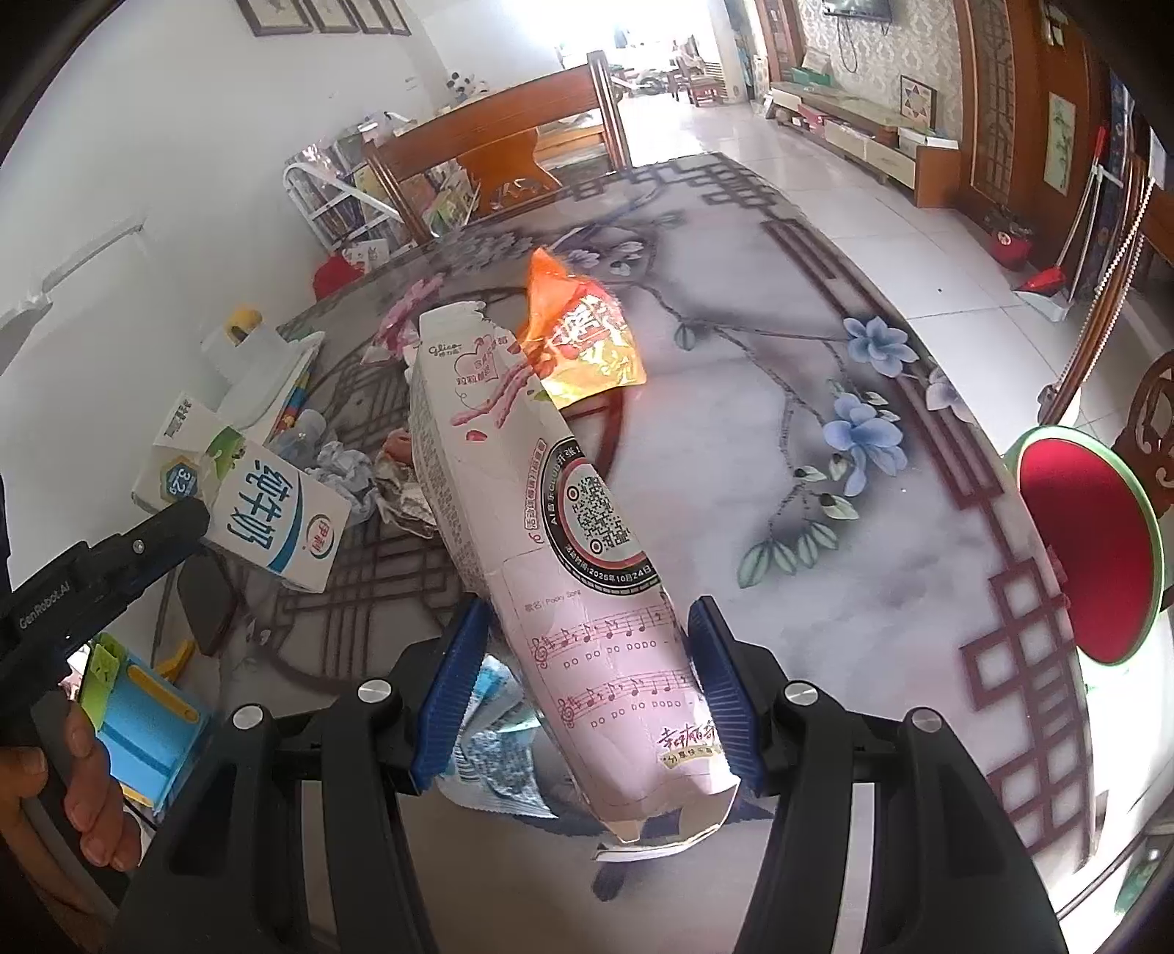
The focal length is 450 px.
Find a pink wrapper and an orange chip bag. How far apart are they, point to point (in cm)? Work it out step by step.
Pink wrapper: pixel (536, 534), depth: about 11.5 cm
Orange chip bag: pixel (577, 343), depth: about 27.7 cm
Offset in the image plane: about 10.7 cm
Depth offset = 27.7 - 11.5 = 16.2 cm
Distance = sqrt(offset in the image plane^2 + depth offset^2) = sqrt(10.7^2 + 16.2^2) = 19.4 cm
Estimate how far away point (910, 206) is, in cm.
151.5
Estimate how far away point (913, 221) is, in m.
1.45
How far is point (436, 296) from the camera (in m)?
0.48
